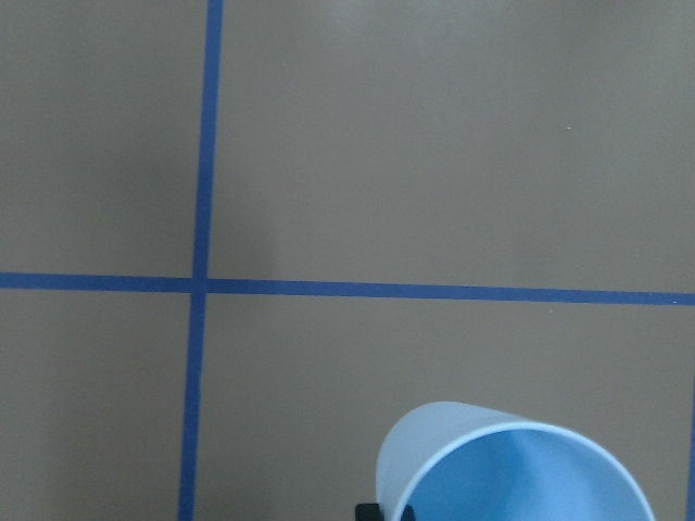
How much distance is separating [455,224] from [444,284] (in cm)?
4.5

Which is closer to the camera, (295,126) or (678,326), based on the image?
(295,126)

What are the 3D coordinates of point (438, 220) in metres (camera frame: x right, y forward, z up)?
(0.066, 0.368, 0.031)

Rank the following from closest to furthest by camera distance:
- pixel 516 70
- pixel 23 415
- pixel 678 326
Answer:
pixel 23 415, pixel 516 70, pixel 678 326

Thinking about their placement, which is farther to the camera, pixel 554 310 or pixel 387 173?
pixel 554 310

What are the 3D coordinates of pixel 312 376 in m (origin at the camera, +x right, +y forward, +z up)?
(-0.025, 0.351, -0.079)

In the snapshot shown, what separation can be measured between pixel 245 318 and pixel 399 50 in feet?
0.713

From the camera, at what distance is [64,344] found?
0.318 m

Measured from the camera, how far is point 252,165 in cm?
33.9

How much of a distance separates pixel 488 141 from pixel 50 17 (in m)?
0.303

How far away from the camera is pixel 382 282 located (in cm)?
36.1

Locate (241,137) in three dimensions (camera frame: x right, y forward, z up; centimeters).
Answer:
(-7.1, 33.7, 8.4)

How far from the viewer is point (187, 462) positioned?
1.097ft

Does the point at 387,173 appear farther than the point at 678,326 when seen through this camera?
No

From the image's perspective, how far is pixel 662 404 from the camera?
41.3 centimetres

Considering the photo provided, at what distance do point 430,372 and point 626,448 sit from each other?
0.183 meters

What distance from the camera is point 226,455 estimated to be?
1.114ft

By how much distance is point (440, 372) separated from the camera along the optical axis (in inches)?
14.63

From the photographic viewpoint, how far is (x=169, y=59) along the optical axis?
32.7 cm

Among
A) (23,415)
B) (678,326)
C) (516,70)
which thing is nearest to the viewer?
(23,415)

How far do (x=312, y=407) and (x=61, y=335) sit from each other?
0.553ft

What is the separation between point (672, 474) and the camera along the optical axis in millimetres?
417

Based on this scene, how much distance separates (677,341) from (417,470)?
1.127 feet
